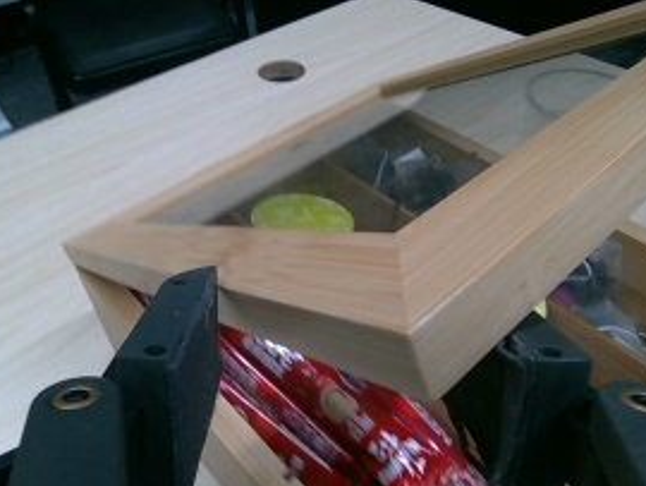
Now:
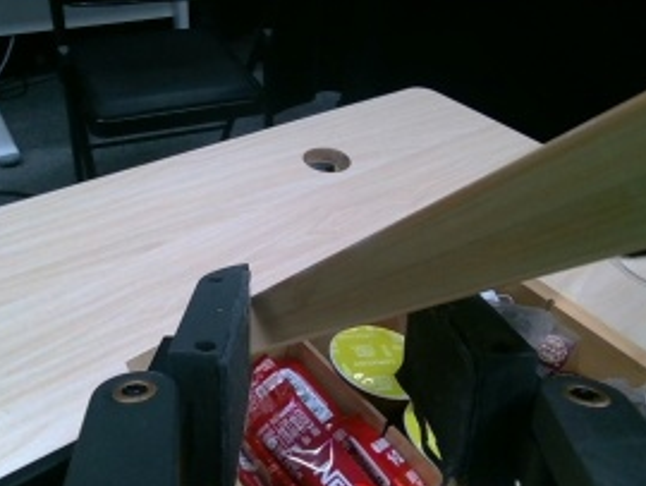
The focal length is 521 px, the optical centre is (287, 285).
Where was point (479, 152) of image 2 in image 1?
[439, 44]
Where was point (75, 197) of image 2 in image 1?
[38, 134]
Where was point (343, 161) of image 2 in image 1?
[298, 70]
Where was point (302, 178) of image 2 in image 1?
[258, 90]
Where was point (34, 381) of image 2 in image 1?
[8, 293]
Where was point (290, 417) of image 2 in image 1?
hidden
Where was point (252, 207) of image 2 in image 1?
[208, 122]
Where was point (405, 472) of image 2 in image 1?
hidden
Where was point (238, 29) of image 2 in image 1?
out of view
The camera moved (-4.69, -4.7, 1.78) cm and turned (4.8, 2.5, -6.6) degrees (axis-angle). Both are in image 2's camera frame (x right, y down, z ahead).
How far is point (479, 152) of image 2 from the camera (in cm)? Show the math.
In image 1: (439, 44)
Lens distortion: small
Corrected for the turn = (439, 44) rotated by (-4.8, -2.5, 6.6) degrees = (433, 114)
Shift in x = 433 - 479 = -46 px
Pixels from centre = 433 - 287 = 146 px
Depth = (focal length * move right - pixels from centre * move ahead) / shift = (521 * (-4.69) - 146 * 1.78) / (-46) = (-2443.49 - 259.88) / (-46) = -2703.37 / (-46) = 58.8 cm
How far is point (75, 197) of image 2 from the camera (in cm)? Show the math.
In image 1: (38, 134)
Lens distortion: small
Corrected for the turn = (38, 134) rotated by (-4.8, -2.5, 6.6) degrees = (32, 149)
Shift in y = 149 - 197 = -48 px
Pixels from centre = 149 - 285 = -136 px
Depth = (focal length * move down - pixels from centre * move ahead) / shift = (521 * (-4.7) - (-136) * 1.78) / (-48) = (-2448.7 - (-242.08)) / (-48) = -2206.62 / (-48) = 46.0 cm
